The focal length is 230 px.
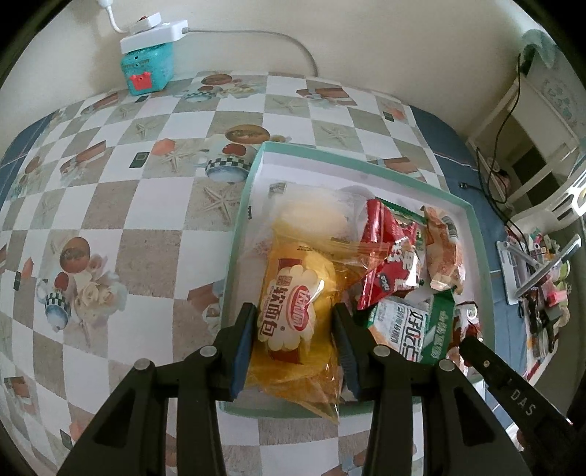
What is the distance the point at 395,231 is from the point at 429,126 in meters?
0.402

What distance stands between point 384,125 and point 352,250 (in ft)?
0.963

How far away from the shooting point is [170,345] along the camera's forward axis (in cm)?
14.7

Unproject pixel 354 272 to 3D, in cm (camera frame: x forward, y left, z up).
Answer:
(13.0, -3.7, -1.2)

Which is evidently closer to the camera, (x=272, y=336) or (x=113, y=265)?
(x=272, y=336)

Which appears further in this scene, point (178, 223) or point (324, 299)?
point (178, 223)

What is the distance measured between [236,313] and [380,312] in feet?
0.334

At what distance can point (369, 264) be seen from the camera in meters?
0.133

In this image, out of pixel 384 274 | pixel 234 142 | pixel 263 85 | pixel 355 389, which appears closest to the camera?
pixel 355 389

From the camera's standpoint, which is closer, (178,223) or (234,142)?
(178,223)

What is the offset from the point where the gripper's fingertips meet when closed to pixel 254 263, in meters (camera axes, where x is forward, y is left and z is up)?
(0.037, 0.028, 0.026)

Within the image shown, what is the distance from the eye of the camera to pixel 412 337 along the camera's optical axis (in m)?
0.135

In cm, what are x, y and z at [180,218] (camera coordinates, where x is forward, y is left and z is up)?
(18.7, 10.3, 3.1)

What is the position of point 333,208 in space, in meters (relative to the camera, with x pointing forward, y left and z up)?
(0.172, -0.033, 0.034)

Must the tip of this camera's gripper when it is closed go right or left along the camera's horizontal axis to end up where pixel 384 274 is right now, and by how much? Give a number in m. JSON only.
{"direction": "right", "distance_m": 0.062}

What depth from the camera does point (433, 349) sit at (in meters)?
0.140

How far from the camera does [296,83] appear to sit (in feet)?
1.002

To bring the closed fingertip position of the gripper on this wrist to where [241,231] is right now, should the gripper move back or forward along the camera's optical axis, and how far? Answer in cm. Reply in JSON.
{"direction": "forward", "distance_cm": 4.0}

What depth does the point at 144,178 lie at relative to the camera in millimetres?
195

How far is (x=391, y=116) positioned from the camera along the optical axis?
32.5 cm

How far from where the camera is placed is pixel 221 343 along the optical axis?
0.279 ft

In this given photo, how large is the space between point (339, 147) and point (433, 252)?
0.168 meters

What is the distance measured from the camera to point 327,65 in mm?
314

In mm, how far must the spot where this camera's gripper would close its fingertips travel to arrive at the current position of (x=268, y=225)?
66

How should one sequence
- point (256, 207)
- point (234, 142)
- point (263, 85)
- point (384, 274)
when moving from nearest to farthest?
point (384, 274), point (256, 207), point (234, 142), point (263, 85)

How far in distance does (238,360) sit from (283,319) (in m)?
0.029
